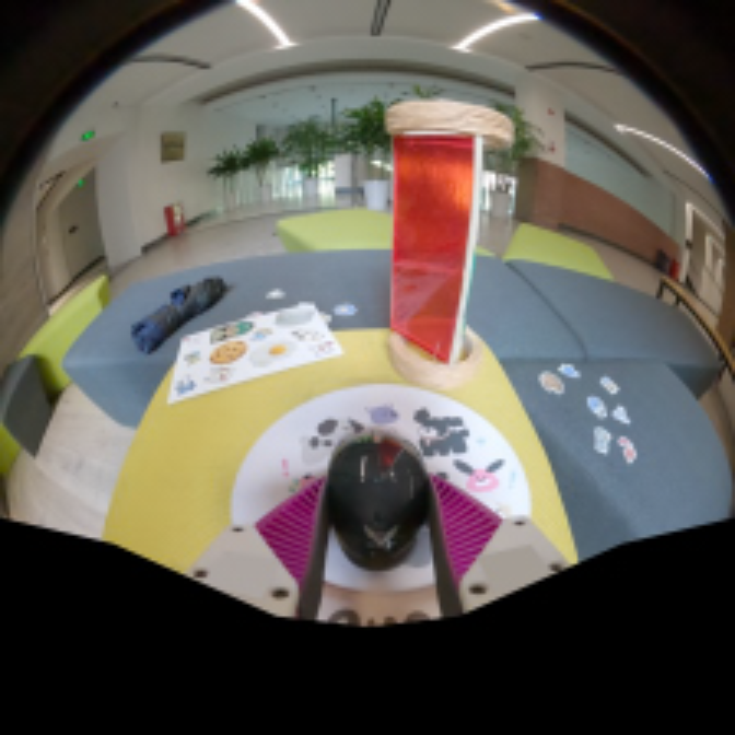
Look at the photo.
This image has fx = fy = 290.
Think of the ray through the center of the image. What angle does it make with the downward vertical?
50 deg
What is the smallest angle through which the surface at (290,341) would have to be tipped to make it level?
2 deg
